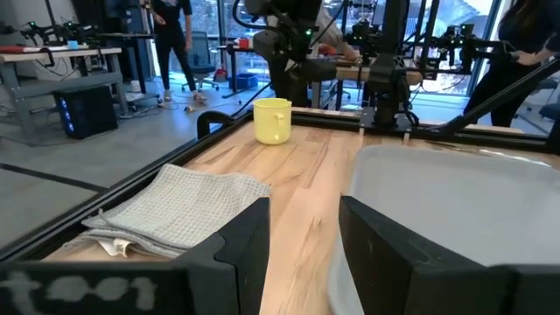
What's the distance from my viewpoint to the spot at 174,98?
Around 16.2 ft.
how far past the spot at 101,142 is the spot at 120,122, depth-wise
Around 2.1 ft.
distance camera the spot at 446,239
Around 1.2 ft.
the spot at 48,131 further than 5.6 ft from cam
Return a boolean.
True
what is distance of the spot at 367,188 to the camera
Around 1.5 ft.
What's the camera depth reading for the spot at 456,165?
Around 1.8 ft.
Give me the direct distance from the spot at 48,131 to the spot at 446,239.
Around 14.1 ft.
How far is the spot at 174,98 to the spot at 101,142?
Around 6.6 ft.
